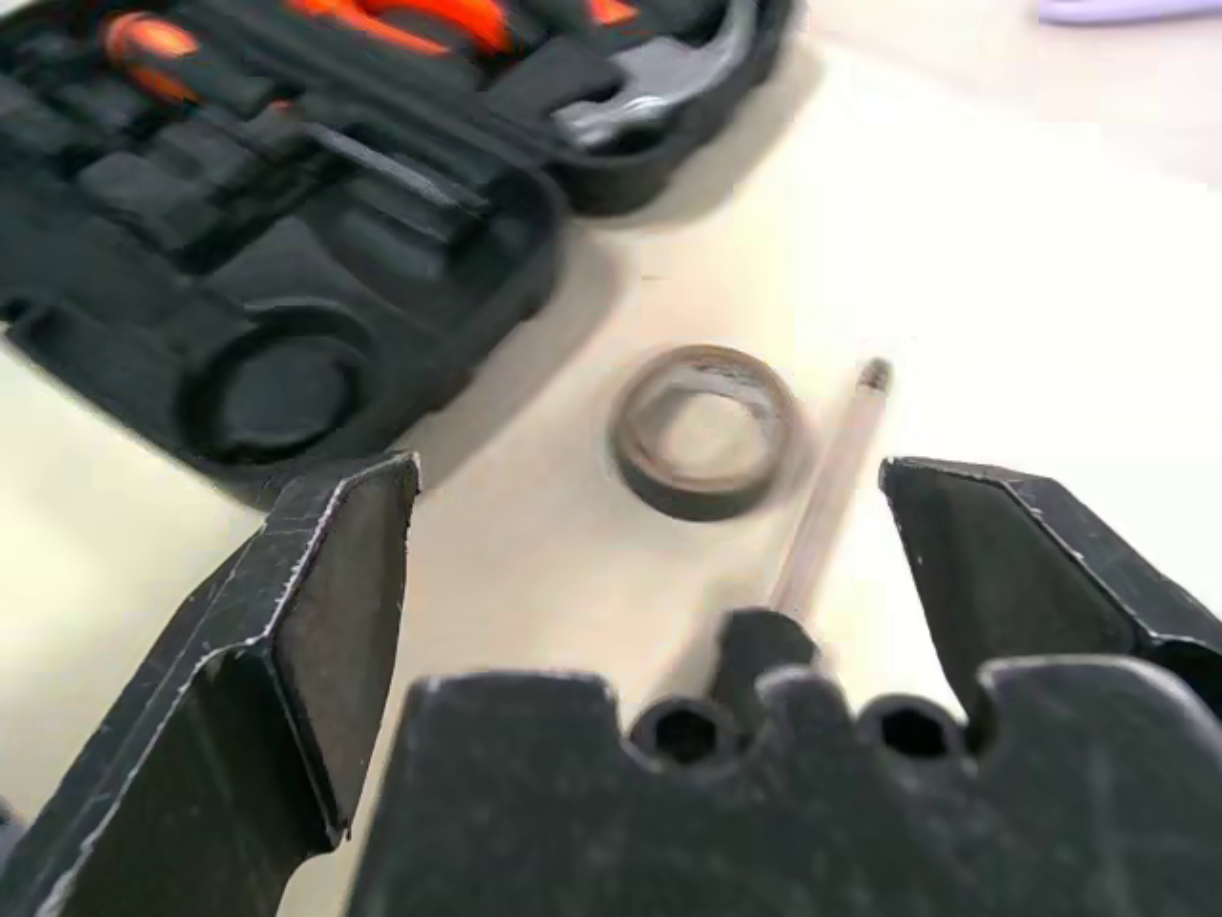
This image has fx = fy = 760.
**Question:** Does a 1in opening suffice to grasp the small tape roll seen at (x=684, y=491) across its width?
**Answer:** nope

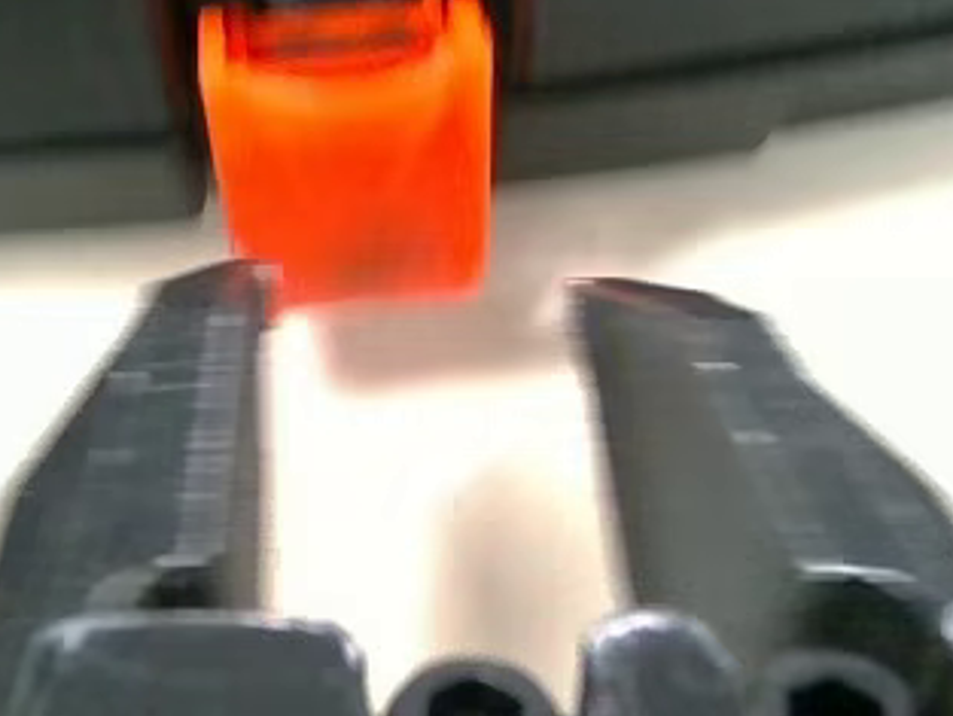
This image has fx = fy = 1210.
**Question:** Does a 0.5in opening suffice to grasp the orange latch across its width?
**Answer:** nope

